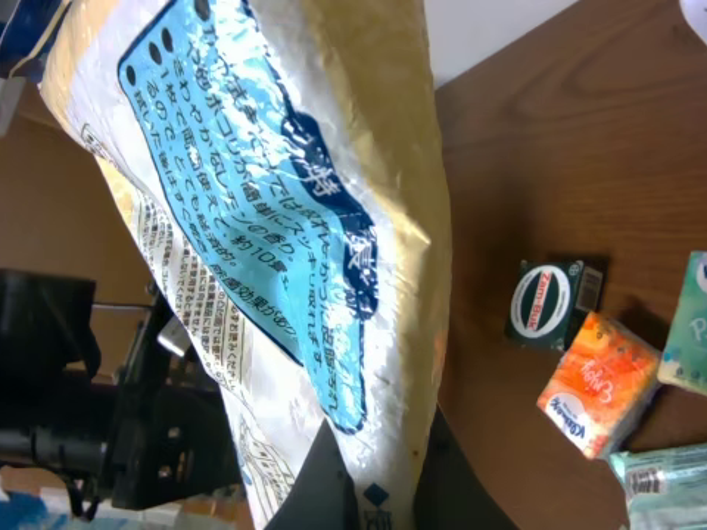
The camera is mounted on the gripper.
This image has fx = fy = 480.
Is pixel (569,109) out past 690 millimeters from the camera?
no

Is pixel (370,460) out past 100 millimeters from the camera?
no

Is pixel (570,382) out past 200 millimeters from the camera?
yes

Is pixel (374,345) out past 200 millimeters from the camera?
no

